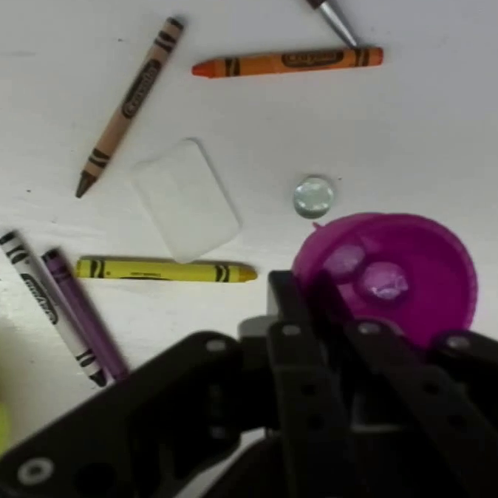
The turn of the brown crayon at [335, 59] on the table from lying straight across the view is 3°.
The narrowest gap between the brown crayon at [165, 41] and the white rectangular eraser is 0.013 meters.
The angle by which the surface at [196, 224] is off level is 0°.
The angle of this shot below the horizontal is 73°.
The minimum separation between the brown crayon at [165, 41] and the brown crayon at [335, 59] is 0.012 meters.
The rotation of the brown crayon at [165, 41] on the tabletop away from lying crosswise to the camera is 58°.
